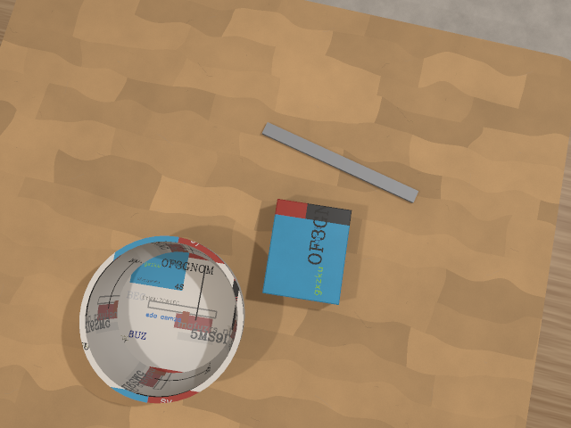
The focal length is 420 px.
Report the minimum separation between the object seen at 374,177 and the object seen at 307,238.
About 0.034 metres
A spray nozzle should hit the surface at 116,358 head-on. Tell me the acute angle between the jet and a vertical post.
About 81 deg
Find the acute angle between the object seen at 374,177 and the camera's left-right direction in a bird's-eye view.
About 25 deg
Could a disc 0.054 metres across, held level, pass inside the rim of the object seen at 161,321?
Yes
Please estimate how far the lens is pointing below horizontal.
About 83 deg
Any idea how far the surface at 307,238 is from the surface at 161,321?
About 0.140 metres
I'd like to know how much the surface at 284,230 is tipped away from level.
About 0 deg
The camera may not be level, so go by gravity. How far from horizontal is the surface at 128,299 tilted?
About 0 deg
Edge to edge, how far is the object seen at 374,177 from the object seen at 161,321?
About 0.114 metres
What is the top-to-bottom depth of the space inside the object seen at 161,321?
About 0.044 metres
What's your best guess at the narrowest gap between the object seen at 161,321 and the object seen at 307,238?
About 0.015 metres
